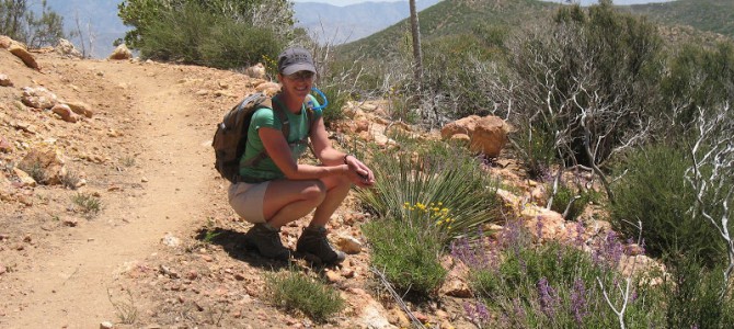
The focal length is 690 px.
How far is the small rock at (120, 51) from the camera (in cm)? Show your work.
Opposite edges: (108, 57), (132, 57)
Real size ≈ 36.5 cm
Size in the image = 132 − 108 = 24 px
Distance = focal length × real size / size in the image = 690 × 36.5 / 24 = 1049.4 cm
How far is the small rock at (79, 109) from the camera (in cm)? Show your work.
Opposite edges: (65, 103), (93, 112)
Real size ≈ 28.4 cm
Size in the image = √((93 − 65)² + (112 − 103)²) = 29 px
Distance = focal length × real size / size in the image = 690 × 28.4 / 29 = 675.7 cm
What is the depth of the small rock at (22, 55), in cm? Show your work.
Opposite edges: (10, 44), (40, 69)
Real size ≈ 41.2 cm
Size in the image = √((40 − 10)² + (69 − 44)²) = 39 px
Distance = focal length × real size / size in the image = 690 × 41.2 / 39 = 728.9 cm
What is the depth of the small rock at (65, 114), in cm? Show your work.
Opposite edges: (55, 105), (76, 122)
Real size ≈ 24.6 cm
Size in the image = √((76 − 55)² + (122 − 105)²) = 27 px
Distance = focal length × real size / size in the image = 690 × 24.6 / 27 = 628.7 cm
